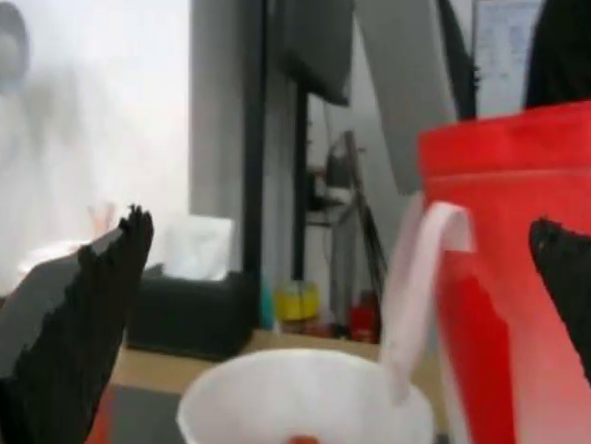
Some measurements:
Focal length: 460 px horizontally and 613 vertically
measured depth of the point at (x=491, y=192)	10.9 inches.
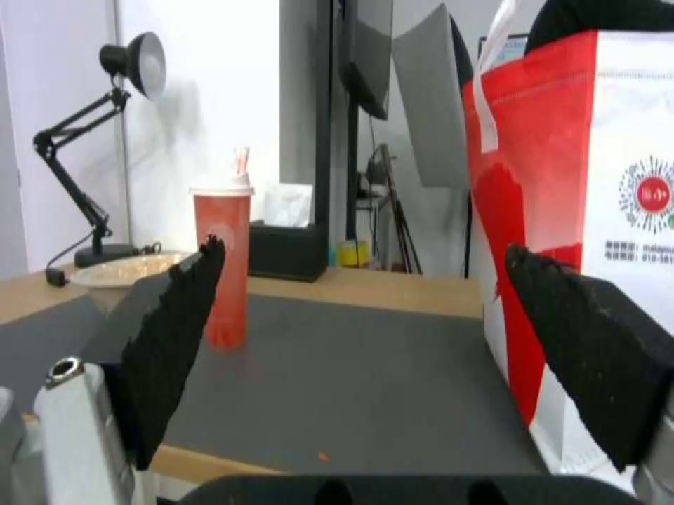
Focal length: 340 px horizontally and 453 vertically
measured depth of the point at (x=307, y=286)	31.4 inches.
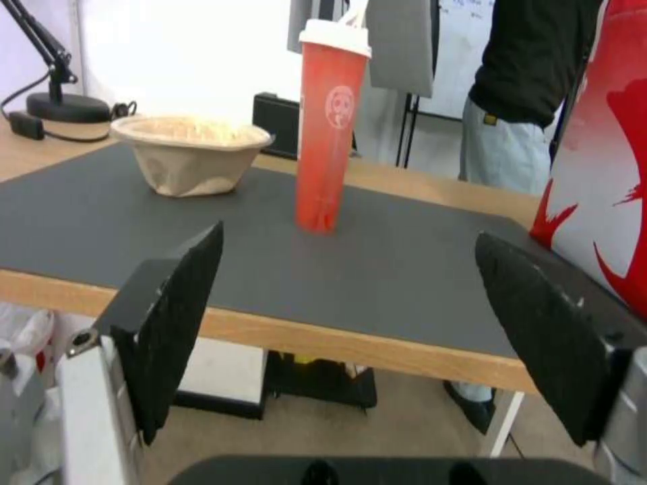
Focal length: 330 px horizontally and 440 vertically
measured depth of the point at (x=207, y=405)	46.5 inches.
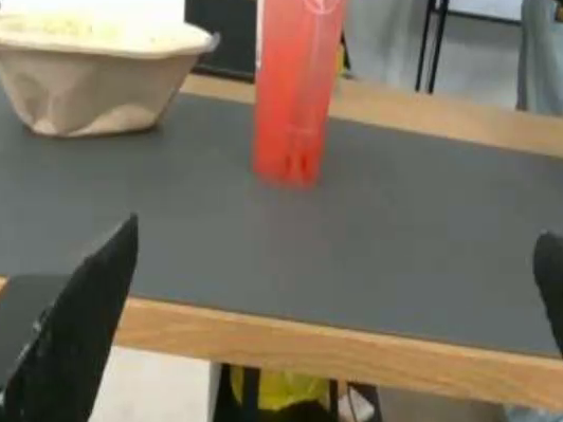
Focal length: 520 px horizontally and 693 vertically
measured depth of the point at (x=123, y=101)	18.0 inches.
